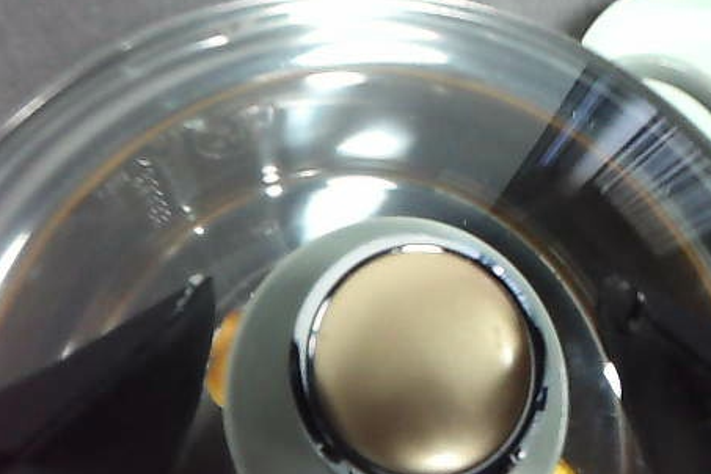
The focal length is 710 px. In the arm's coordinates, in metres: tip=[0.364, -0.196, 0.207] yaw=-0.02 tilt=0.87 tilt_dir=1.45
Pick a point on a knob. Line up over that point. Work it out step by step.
Knob: at (426, 364)
Going straight down, the gripper lands at: (408, 298)
Error right in the image ≈ 0.002 m
Error up in the image ≈ -0.013 m
Image right, in the arm's axes = (cos(yaw), sin(yaw)) = (cos(-0.02), sin(-0.02)) = (1.000, -0.020)
Image up, in the arm's axes = (-sin(yaw), cos(yaw)) = (0.020, 1.000)
Move = error right · image right + error up · image up = 0.002 · (1.000, -0.020) + (-0.013) · (0.020, 1.000) = (0.002, -0.013) m
New position = tip + move = (0.364, -0.196) + (0.002, -0.013) = (0.366, -0.209) m
Distance to move = √(0.002² + (-0.013)²) = 0.013 m
Lined up before moving (within 0.02 m)? 0.013 < 0.02, so yes
